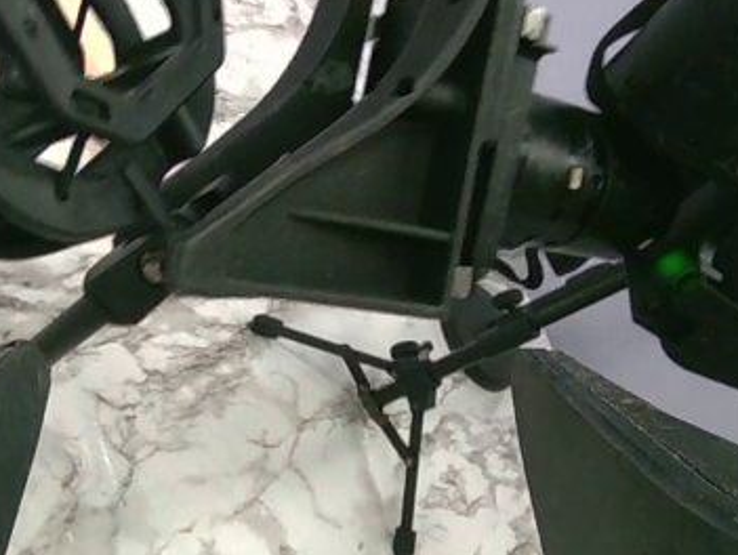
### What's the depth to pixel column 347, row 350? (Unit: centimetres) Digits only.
58.9

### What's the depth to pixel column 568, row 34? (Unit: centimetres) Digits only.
93.3

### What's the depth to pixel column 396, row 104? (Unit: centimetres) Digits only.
22.3

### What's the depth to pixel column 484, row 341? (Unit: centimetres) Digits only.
56.3

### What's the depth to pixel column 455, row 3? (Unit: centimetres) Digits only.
23.3

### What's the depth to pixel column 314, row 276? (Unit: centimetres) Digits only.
22.5

